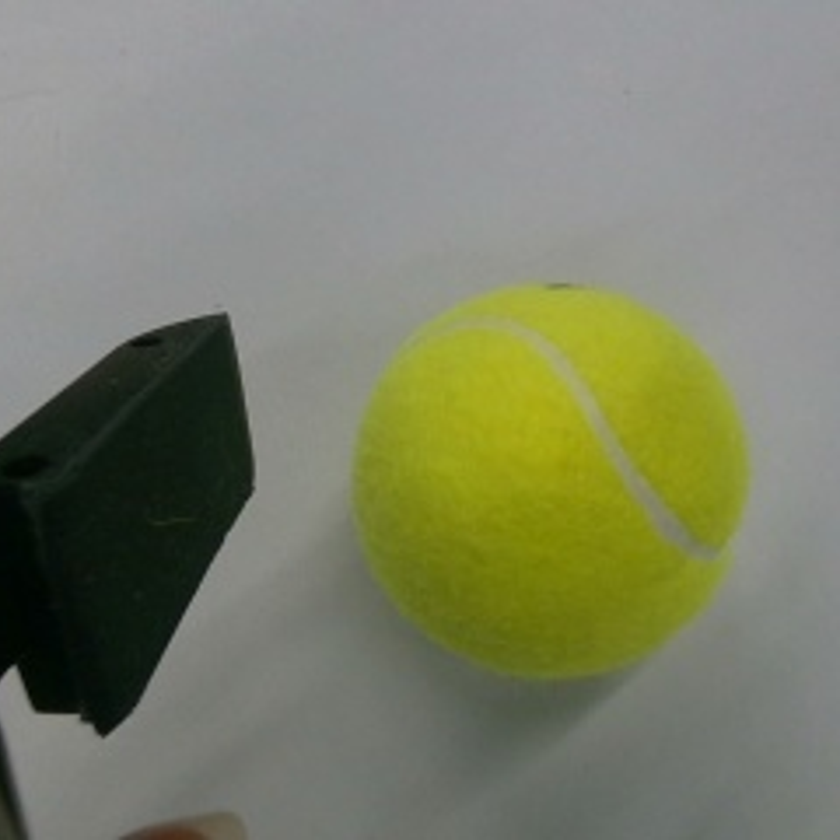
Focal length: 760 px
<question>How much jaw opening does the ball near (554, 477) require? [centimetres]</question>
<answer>6.0 cm</answer>
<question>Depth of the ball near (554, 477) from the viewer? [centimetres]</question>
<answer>10.0 cm</answer>
